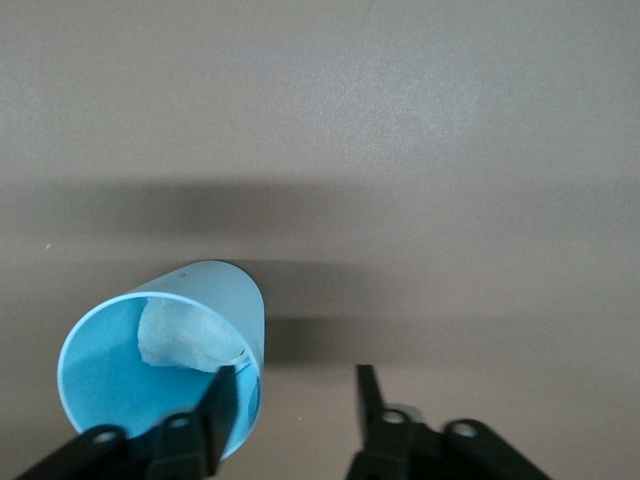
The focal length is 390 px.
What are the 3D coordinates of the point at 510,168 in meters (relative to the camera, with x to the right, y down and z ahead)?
(0.100, -0.039, 0.204)

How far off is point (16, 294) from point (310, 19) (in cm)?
21.8

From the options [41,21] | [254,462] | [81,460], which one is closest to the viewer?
[81,460]

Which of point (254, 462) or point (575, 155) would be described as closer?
point (575, 155)

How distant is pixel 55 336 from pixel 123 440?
0.151 meters

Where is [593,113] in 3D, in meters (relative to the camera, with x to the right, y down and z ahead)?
(0.140, -0.066, 0.199)

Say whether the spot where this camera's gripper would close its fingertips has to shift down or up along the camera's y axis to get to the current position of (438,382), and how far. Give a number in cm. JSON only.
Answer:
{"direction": "down", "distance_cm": 2.6}

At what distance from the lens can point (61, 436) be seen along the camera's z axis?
0.237m

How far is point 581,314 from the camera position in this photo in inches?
8.83

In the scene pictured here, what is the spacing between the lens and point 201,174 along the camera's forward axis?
0.665 feet

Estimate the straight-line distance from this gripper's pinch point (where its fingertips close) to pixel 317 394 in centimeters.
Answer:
7.8

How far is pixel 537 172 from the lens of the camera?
20.5cm

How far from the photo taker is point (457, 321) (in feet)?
0.736

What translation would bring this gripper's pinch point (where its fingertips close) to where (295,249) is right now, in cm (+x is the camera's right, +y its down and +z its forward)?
(-0.4, -5.5, 4.9)

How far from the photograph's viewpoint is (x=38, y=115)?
194 millimetres

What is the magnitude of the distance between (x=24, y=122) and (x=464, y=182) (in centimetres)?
22.9

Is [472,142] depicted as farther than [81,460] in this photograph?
Yes

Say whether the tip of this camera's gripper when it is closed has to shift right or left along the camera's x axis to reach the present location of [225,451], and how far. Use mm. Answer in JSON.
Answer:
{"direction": "left", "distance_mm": 27}

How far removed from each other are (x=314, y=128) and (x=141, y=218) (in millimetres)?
104

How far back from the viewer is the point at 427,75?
7.61 inches

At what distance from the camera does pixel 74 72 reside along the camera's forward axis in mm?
190

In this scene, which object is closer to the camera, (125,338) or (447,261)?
(125,338)

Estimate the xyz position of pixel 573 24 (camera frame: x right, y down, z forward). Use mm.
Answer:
(124, -107, 189)

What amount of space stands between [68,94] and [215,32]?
3.18 inches

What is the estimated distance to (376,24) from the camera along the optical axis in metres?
0.187

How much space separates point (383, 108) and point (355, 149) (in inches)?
0.97

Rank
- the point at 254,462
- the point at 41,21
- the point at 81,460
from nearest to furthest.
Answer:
1. the point at 81,460
2. the point at 41,21
3. the point at 254,462
